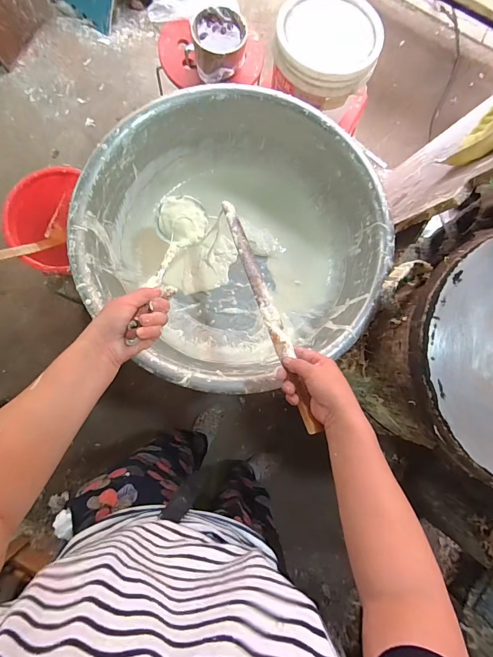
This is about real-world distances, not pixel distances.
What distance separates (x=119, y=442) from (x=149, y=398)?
0.187m

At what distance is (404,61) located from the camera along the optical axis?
1.540 m

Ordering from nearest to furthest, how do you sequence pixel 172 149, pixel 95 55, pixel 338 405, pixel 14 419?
pixel 14 419
pixel 338 405
pixel 172 149
pixel 95 55

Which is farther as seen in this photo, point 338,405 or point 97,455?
point 97,455

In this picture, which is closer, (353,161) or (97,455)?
(353,161)

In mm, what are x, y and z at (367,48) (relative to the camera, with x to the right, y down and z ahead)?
(264, -614, 733)

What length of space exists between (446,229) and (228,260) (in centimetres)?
91.2

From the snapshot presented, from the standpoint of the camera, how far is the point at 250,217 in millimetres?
878

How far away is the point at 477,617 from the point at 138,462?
3.011ft

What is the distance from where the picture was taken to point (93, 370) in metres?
0.395

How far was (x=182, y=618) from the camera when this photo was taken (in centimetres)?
25.0

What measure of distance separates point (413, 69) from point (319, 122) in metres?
1.342

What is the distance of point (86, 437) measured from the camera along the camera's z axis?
48.75 inches

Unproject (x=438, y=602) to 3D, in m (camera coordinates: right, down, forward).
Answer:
(0.178, 0.253, 0.323)

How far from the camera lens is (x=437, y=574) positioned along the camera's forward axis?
339 millimetres

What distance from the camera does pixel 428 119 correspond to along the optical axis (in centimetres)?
154.5

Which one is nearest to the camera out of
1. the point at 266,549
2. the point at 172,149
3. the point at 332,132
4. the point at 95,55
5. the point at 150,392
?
the point at 266,549

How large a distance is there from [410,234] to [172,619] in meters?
0.760

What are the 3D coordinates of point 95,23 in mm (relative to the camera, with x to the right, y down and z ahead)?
(-647, -1304, 1438)

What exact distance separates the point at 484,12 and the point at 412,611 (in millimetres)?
2331

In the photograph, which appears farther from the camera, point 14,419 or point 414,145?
point 414,145

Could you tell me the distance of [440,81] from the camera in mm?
1549

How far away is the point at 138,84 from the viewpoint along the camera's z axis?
1.425 m
